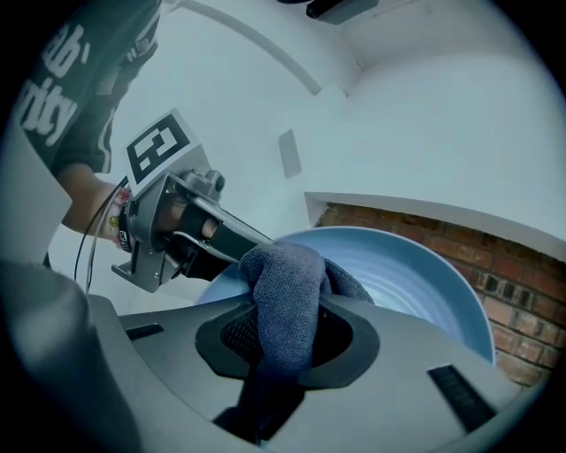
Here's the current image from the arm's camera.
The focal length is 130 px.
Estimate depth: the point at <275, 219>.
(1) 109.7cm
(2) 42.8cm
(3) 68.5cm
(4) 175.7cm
3
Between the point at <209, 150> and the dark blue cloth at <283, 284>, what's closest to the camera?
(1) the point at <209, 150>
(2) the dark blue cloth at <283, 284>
2
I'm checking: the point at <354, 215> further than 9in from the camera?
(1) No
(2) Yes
2
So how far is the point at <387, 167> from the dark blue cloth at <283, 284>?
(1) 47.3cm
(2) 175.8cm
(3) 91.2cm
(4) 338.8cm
1
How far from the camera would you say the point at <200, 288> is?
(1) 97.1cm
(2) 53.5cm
2
